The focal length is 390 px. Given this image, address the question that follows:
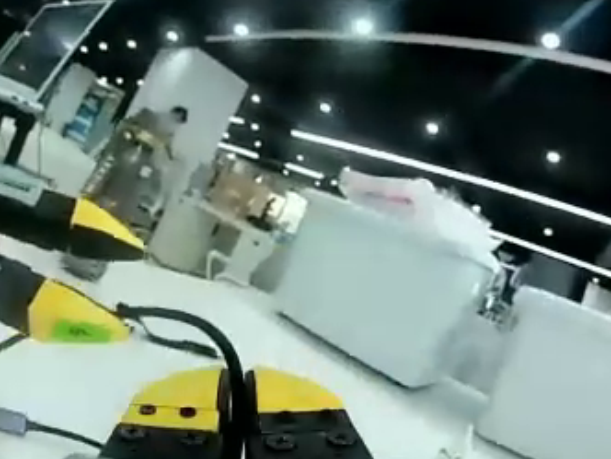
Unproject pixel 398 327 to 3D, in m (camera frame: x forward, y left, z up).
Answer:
(0.676, -0.170, -0.177)

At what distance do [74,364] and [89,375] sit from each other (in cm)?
1.6

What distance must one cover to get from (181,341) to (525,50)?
2892 millimetres

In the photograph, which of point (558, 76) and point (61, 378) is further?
point (558, 76)

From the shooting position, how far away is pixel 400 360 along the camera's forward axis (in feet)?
2.17

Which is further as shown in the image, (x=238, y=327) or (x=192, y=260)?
(x=192, y=260)

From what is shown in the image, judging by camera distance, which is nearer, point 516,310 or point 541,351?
point 541,351

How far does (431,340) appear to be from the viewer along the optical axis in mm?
641

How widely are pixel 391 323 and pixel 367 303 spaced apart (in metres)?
0.06

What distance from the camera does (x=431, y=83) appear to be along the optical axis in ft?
12.08

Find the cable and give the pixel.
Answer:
[212,330]

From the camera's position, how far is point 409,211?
71.3cm

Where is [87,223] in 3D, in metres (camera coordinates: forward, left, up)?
(0.176, 0.110, 0.000)

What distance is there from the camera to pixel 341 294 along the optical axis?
0.76 meters

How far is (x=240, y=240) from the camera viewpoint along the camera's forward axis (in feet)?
10.63

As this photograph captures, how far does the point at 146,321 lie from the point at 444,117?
4.36 m

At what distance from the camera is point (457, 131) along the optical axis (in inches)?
168.87

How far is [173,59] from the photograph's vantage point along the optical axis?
478.1cm
